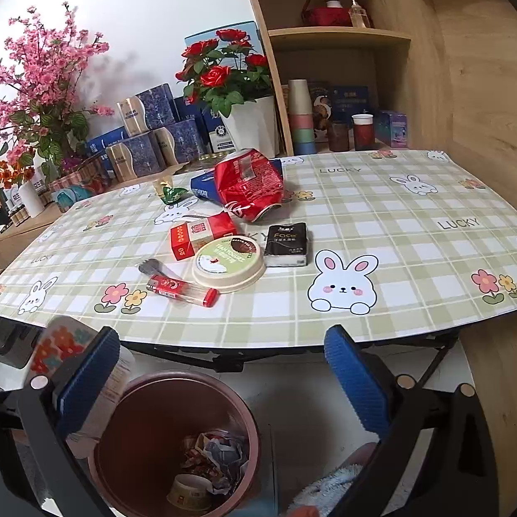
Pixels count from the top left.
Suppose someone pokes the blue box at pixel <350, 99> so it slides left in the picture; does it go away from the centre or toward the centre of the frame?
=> toward the centre
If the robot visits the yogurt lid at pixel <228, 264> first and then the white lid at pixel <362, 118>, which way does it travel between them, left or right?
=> right
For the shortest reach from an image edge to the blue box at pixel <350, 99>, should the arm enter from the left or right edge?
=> right
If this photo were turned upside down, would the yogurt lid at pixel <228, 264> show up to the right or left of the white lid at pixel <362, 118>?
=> right
